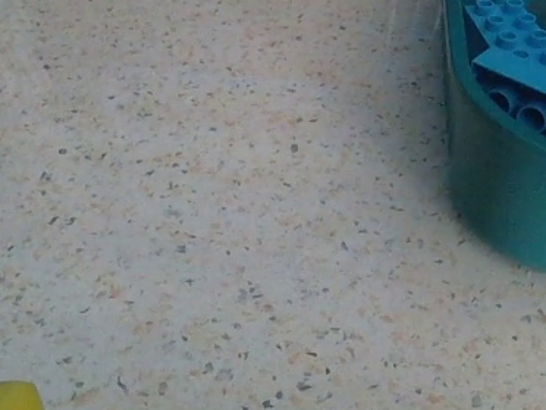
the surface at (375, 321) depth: 19 cm
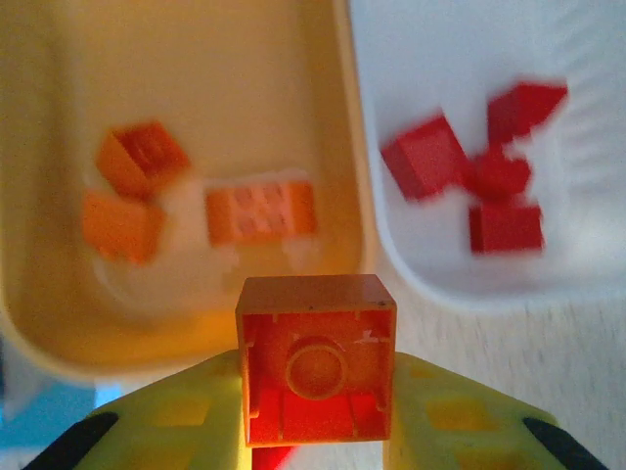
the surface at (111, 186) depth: 22 cm
